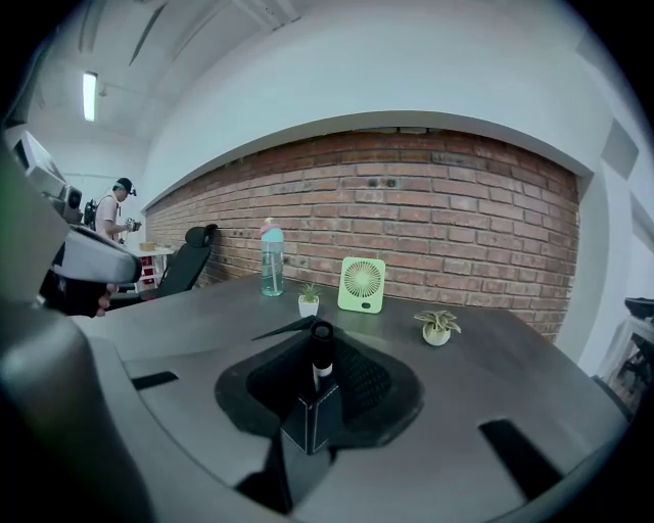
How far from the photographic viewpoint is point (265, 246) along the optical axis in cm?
51.1

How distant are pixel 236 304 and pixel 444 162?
35.27 inches

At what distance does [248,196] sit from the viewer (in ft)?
2.68

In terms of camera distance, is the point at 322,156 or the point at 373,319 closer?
the point at 373,319

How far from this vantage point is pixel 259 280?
69.4 cm

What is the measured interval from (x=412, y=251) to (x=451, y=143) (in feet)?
1.55

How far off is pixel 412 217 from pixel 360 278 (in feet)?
1.03

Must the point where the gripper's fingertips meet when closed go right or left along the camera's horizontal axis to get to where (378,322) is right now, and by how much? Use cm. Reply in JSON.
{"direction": "right", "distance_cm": 15.6}

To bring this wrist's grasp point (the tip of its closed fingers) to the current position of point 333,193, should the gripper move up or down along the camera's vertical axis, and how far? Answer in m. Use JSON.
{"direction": "up", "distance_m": 0.324}

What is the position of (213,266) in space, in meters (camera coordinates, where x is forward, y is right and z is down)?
(1.026, -0.847, 0.069)

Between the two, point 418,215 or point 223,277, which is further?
point 223,277

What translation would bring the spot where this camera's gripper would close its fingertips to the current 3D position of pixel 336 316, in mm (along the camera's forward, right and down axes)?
(318, 42, 117)

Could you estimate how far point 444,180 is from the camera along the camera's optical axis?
45.9 cm

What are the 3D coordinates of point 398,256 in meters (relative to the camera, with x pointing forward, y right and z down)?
(0.557, 0.281, -0.001)

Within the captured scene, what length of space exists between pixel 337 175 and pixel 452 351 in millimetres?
703

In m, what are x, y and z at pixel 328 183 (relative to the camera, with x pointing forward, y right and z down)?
(0.632, 0.018, -0.321)

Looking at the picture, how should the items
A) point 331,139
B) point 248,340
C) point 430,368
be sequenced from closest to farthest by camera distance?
point 430,368 < point 248,340 < point 331,139

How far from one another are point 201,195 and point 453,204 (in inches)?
64.22

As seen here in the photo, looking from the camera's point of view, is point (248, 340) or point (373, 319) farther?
point (373, 319)

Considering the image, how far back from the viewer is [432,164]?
1.530ft

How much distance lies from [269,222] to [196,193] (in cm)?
117.8

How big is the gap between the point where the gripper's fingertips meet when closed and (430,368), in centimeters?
28.0

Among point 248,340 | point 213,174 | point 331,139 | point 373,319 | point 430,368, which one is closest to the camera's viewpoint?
point 430,368

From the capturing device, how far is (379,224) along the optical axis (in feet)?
1.88

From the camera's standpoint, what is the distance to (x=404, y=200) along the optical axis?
527 mm

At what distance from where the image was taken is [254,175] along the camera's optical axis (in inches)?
30.90

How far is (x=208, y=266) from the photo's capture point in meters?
1.05
